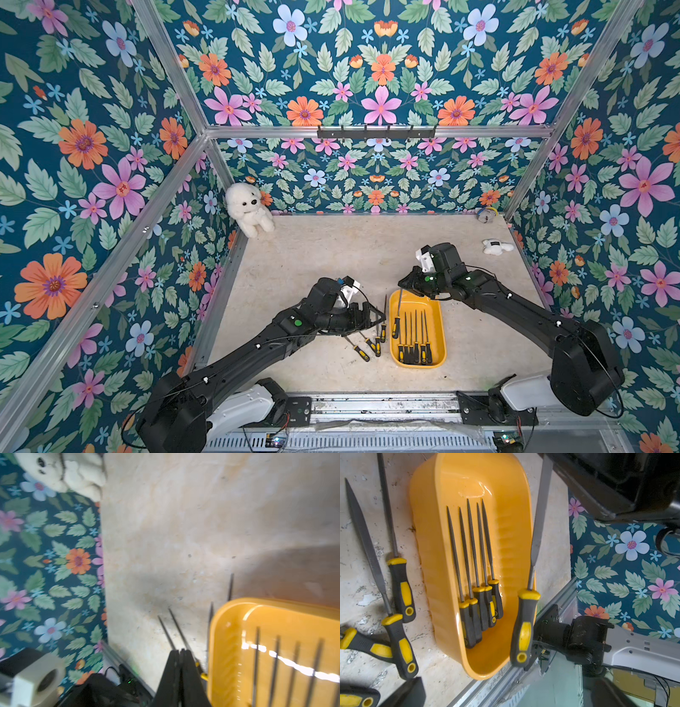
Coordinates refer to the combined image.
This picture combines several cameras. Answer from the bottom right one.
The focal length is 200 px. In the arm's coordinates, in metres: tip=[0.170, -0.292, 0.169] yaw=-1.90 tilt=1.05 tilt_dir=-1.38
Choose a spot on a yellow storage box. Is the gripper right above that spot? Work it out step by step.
Yellow storage box: at (470, 471)
Where the gripper would land: (368, 632)
Offset right in the picture: about 0.113 m
Offset up in the picture: about 0.179 m
Picture right, in the arm's axes = (cos(yaw), sin(yaw)) = (cos(-1.90), sin(-1.90)) = (-0.323, -0.946)
Picture up, in the arm's axes = (-sin(yaw), cos(yaw)) = (0.946, -0.323)
Move = offset right * picture right + offset up * picture up = 0.113 * (-0.323, -0.946) + 0.179 * (0.946, -0.323) = (0.133, -0.165) m
New position = tip + move = (0.170, -0.292) + (0.133, -0.165) = (0.303, -0.457) m
Distance to move = sqrt(0.133^2 + (-0.165)^2) = 0.212 m
Lined up (within 0.02 m)? 0.212 >= 0.02, so no
